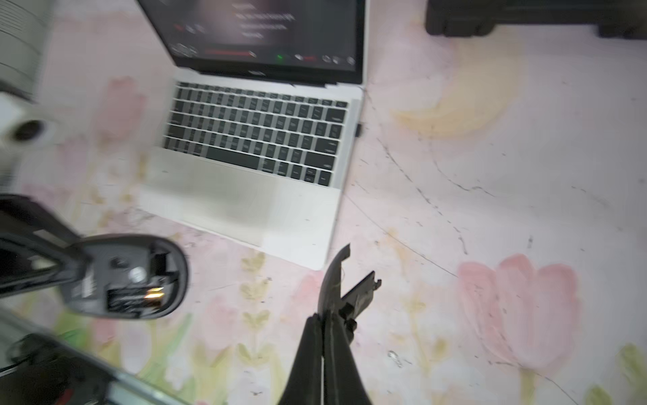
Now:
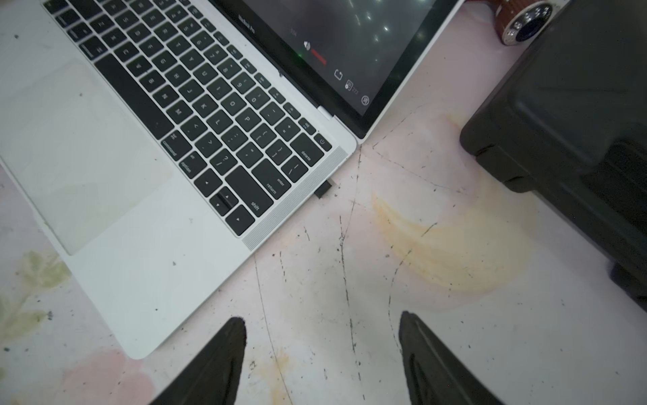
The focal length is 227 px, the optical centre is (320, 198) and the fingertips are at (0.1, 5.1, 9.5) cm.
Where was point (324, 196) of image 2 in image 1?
[361, 133]
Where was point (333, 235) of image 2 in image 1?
[379, 151]
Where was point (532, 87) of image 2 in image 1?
out of view
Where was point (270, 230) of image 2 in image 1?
[343, 172]
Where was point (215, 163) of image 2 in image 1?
[293, 160]
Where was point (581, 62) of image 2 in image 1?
out of view
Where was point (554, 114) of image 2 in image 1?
out of view
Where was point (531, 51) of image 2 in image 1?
out of view
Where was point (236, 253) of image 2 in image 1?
[333, 195]
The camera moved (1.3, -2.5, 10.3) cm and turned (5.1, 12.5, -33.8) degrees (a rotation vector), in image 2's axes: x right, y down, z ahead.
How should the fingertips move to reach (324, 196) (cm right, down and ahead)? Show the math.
Match in image 1: (361, 133)
Lens distortion: small, but non-square pixels can throw off triangulation
Depth ≈ 18.8 cm
Right of the camera = (x − centre x) × depth ÷ focal length = (324 − 320) × 18.8 ÷ 227 = 0.3 cm
Down from the camera = (y − centre y) × depth ÷ focal length = (196 − 198) × 18.8 ÷ 227 = -0.2 cm
From the fingertips = (right, down, depth) − fingertips = (0.3, -0.2, 18.8) − (0.1, 5.1, 9.5) = (0.2, -5.3, 9.3) cm
Between the fingers? no
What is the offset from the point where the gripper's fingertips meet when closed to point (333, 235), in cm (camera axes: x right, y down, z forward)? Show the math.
Match in image 1: (379, 151)
Lens distortion: small, but non-square pixels can throw off triangulation
Depth ≈ 18.1 cm
Right of the camera ≈ 1.0 cm
Down from the camera ≈ 2.8 cm
From the fingertips = (right, down, depth) − fingertips = (1.0, 2.8, 18.1) − (0.1, 5.1, 9.5) = (0.9, -2.3, 8.6) cm
Between the fingers? no
